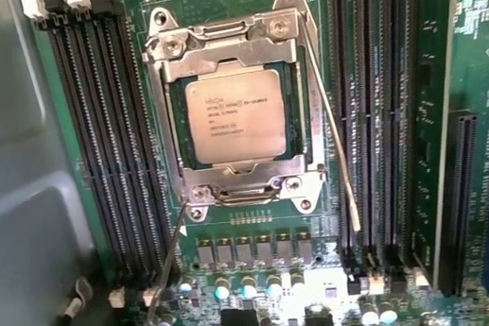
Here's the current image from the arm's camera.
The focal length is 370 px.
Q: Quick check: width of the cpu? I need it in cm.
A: Somewhere near 4.4 centimeters.
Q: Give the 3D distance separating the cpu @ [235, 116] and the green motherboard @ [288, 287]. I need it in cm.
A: Roughly 9.8 centimeters in a straight line.
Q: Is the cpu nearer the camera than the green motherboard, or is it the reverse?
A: The cpu is nearer.
